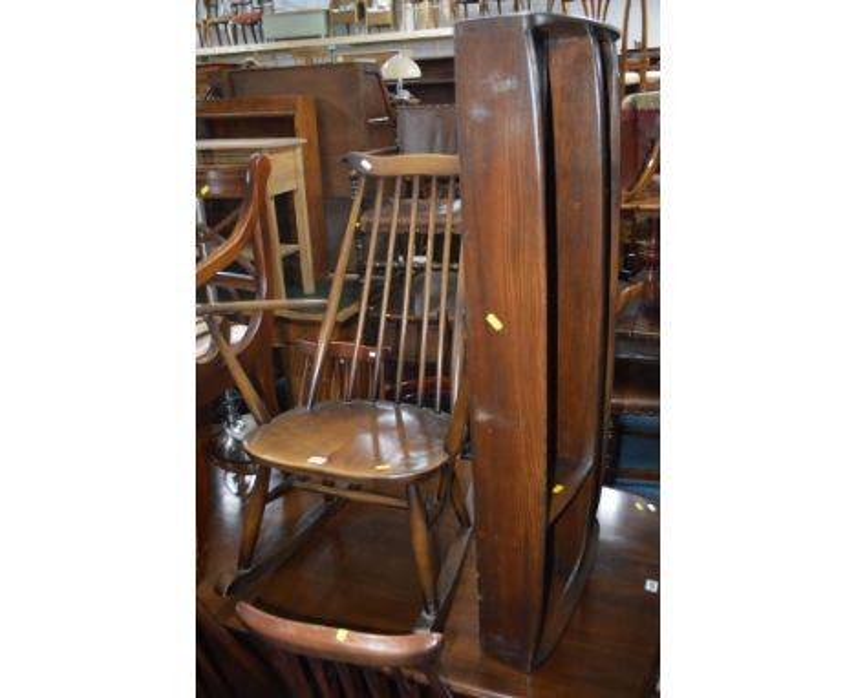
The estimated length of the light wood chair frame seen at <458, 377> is 2.6 ft.
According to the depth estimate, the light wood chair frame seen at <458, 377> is 5.4 ft from the camera.
